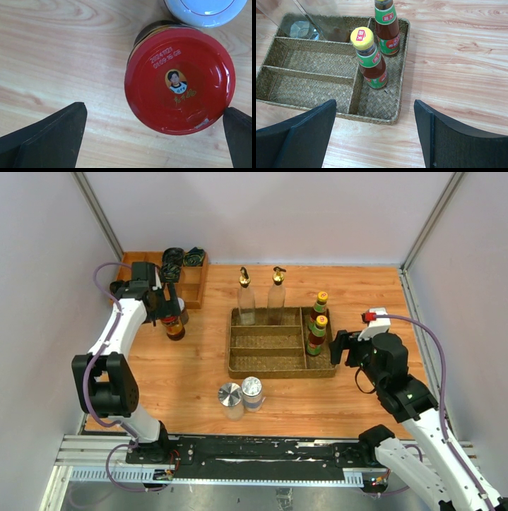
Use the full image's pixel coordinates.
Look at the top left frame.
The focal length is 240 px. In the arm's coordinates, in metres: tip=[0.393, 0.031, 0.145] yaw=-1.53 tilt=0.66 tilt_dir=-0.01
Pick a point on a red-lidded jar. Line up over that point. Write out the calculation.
Red-lidded jar: at (180, 81)
Spot straight below the gripper: (153, 110)
Offset right in the picture ≈ 0.016 m
Offset up in the picture ≈ 0.018 m
Picture right, in the arm's axes = (cos(yaw), sin(yaw)) = (cos(-1.53), sin(-1.53)) = (0.041, -0.999)
Picture up, in the arm's axes = (-sin(yaw), cos(yaw)) = (0.999, 0.041)
Move = offset right * picture right + offset up * picture up = 0.016 * (0.041, -0.999) + 0.018 * (0.999, 0.041) = (0.019, -0.015) m
Target = tip + move = (0.393, 0.031) + (0.019, -0.015) = (0.412, 0.016) m
Distance to move = sqrt(0.019^2 + (-0.015)^2) = 0.024 m
Already lined up (within 0.02 m)? 0.024 >= 0.02, so no
